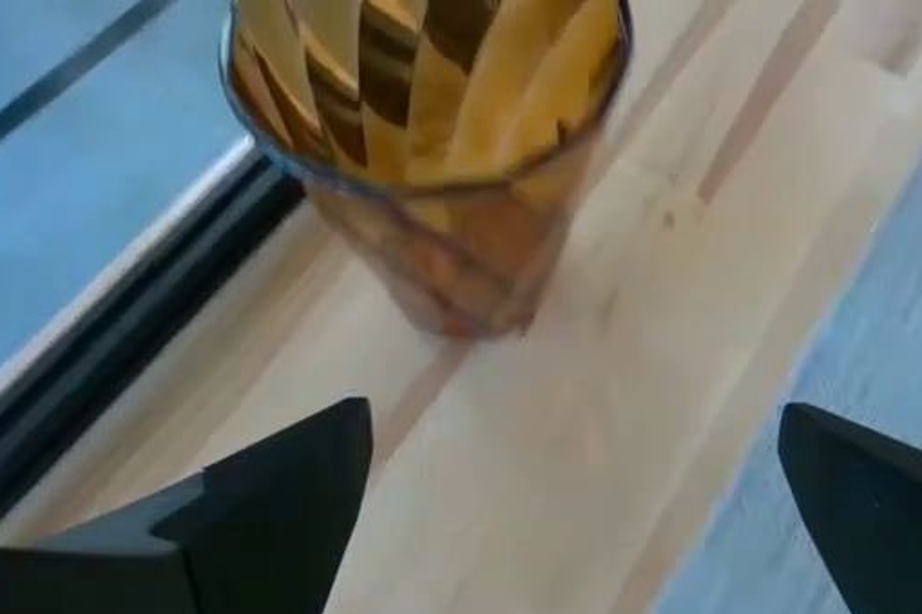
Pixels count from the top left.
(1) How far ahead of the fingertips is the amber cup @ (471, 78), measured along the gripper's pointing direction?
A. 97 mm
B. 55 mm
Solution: A. 97 mm
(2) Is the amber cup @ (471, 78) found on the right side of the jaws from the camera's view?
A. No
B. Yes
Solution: A. No
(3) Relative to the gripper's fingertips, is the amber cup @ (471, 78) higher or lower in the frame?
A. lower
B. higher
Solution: B. higher
